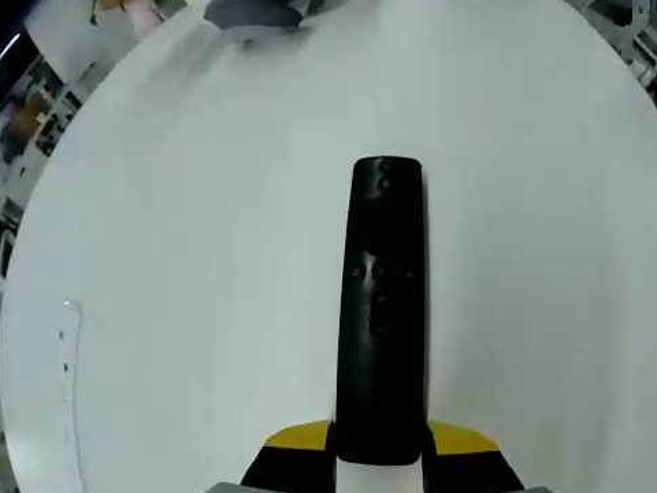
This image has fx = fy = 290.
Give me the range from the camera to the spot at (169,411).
145 mm
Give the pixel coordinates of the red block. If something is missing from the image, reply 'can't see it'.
can't see it
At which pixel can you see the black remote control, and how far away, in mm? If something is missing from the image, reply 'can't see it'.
(381,317), 116 mm
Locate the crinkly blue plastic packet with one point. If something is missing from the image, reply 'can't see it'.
can't see it
